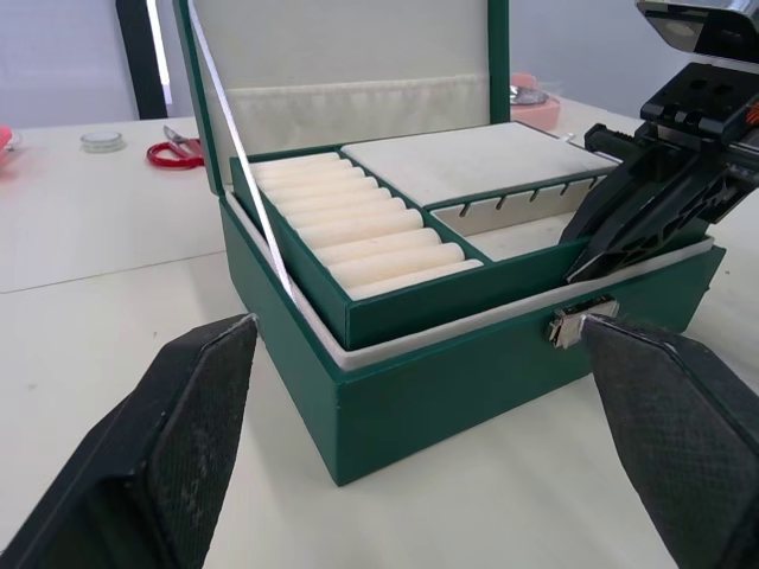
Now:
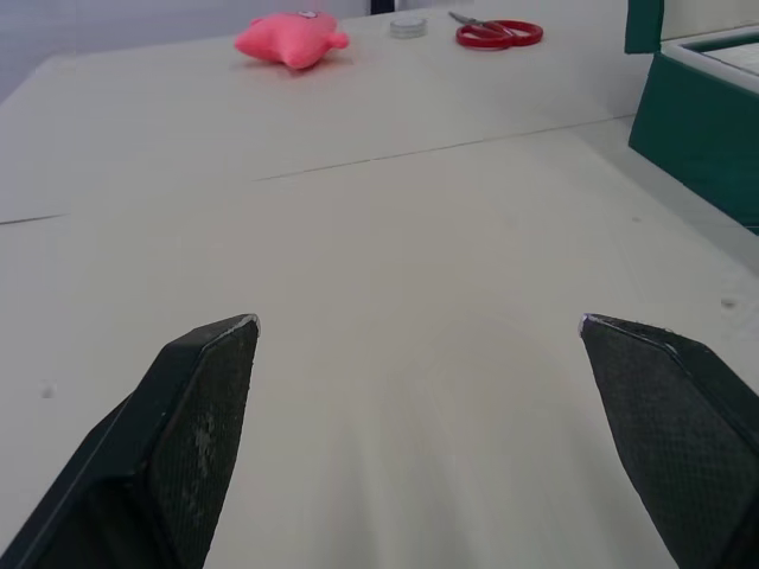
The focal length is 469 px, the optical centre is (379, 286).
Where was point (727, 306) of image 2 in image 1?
hidden
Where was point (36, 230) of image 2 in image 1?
out of view
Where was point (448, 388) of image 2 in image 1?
out of view
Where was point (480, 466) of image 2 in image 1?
out of view
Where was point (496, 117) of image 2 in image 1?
[119, 247]
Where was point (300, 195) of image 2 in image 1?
out of view
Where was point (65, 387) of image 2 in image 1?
out of view
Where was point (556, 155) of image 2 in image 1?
[149, 293]
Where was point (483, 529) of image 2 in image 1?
out of view
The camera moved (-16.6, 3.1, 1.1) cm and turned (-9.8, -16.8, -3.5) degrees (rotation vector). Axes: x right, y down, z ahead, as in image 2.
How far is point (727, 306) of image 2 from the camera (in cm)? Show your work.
Same point in image 1: hidden, so can't triangulate
Depth ≈ 19.4 cm
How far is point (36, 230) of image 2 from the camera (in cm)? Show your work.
Same point in image 1: out of view, so can't triangulate
Depth ≈ 29.1 cm
